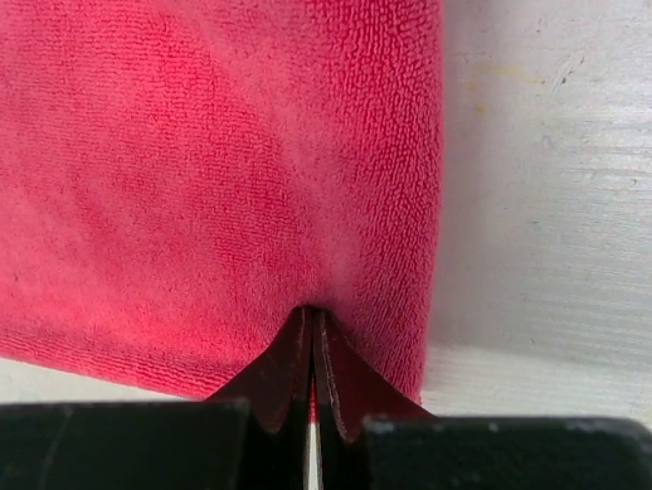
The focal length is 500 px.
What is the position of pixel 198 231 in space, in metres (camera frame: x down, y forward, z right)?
(-0.004, 0.138, -0.036)

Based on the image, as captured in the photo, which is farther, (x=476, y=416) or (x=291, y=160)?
(x=291, y=160)

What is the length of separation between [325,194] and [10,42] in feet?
0.306

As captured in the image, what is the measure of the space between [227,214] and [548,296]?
86mm

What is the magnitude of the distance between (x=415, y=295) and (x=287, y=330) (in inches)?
1.35

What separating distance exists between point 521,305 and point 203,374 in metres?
0.102

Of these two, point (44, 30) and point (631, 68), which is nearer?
point (631, 68)

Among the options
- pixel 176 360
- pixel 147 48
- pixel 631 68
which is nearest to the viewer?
pixel 631 68

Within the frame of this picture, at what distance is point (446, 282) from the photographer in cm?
13.4

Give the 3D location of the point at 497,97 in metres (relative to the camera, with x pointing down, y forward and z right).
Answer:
(-0.032, 0.108, 0.037)

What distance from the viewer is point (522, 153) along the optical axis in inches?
4.41

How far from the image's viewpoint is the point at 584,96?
103 mm

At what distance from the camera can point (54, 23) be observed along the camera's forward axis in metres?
0.124

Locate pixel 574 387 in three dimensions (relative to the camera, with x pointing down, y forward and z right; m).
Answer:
(0.040, 0.139, 0.070)

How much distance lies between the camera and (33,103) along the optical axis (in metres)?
0.135

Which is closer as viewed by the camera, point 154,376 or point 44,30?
point 44,30

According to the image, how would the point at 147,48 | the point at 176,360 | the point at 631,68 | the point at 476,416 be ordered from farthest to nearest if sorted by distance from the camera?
the point at 176,360 → the point at 147,48 → the point at 631,68 → the point at 476,416

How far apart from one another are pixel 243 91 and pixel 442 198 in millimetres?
54

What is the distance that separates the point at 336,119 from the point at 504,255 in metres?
0.054

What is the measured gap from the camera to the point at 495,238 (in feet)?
0.406

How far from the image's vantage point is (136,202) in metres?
0.140

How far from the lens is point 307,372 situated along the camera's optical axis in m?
0.098

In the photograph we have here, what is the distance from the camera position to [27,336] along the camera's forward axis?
17.9cm
